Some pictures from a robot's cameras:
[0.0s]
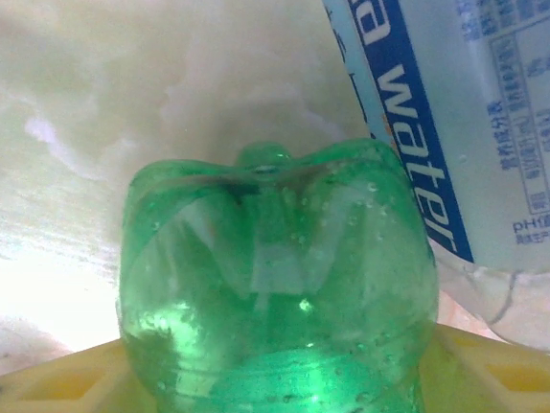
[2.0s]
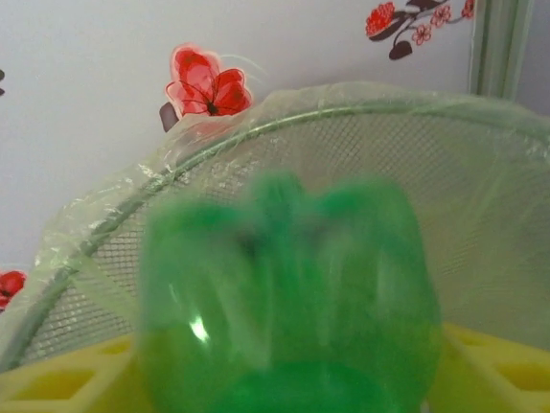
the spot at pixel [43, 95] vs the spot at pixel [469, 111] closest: spot at pixel [469, 111]
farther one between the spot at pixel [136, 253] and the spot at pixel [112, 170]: spot at pixel [112, 170]
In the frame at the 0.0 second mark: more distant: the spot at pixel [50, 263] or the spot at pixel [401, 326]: spot at pixel [50, 263]
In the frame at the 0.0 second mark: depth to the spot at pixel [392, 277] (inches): 2.8
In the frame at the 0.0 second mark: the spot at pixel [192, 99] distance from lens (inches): 3.8
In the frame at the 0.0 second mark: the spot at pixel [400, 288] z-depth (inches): 2.8
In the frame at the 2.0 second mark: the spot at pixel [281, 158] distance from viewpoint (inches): 8.0
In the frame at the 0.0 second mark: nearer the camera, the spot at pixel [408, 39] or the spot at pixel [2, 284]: spot at pixel [408, 39]
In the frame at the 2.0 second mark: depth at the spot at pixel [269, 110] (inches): 7.6
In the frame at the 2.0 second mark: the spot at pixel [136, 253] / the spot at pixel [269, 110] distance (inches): 4.0
